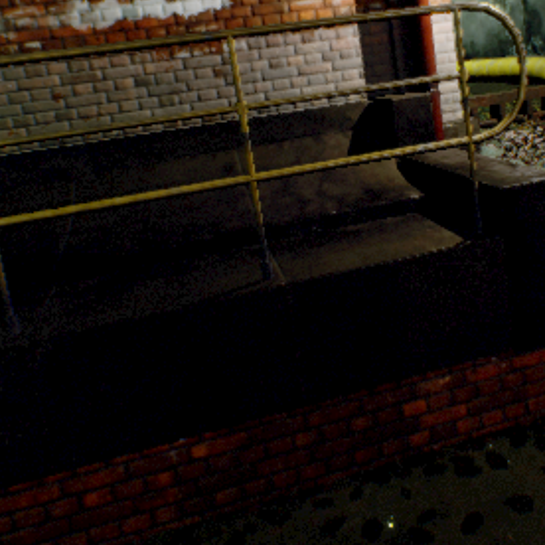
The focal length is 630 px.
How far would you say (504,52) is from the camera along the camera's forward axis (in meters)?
11.5

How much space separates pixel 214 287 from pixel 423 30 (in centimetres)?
300

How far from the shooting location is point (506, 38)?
11344 mm

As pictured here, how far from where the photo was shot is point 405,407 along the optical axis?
377cm

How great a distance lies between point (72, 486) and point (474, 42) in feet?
38.9

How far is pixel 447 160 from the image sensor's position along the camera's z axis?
171 inches

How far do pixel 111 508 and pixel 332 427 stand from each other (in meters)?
1.19

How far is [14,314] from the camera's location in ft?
11.0

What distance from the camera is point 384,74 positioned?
17.6 ft

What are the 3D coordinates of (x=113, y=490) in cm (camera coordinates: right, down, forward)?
(-77, 106, 364)

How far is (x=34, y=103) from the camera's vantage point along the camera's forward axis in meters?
5.09

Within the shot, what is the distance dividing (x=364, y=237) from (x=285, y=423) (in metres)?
1.14

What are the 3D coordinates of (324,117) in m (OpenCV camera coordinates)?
(0.47, -1.36, 5.32)

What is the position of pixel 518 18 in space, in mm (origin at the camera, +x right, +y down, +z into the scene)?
(4656, -4796, 10824)

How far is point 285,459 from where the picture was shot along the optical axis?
3.74 metres

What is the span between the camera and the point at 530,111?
5944 mm
